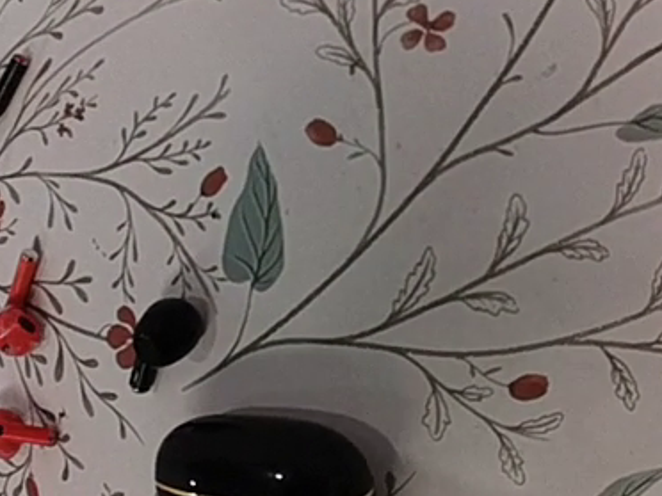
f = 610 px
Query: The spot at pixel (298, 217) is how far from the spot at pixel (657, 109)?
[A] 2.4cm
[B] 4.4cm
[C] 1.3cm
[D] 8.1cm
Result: [D] 8.1cm
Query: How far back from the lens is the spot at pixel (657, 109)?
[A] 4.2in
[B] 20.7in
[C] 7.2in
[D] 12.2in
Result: [A] 4.2in
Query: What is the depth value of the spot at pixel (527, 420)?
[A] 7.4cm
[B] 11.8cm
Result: [B] 11.8cm
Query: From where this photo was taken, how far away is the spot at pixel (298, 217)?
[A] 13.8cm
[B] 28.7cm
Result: [A] 13.8cm
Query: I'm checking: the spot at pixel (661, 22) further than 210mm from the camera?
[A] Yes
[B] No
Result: [B] No
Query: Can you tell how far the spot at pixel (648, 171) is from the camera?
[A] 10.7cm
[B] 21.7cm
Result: [A] 10.7cm
